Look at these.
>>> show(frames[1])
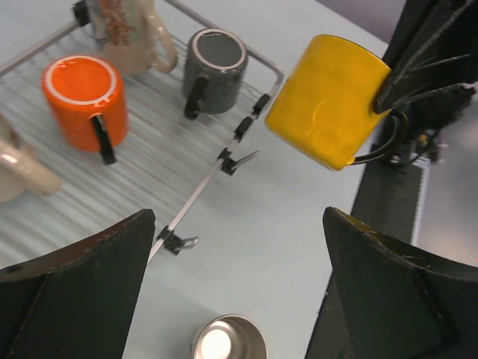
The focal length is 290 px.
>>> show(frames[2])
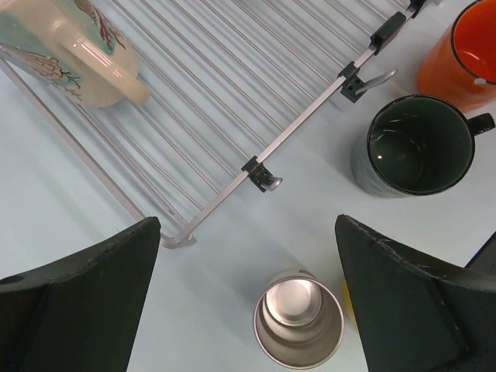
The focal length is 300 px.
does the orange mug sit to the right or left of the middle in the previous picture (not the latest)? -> Left.
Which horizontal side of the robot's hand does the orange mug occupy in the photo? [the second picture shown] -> Right.
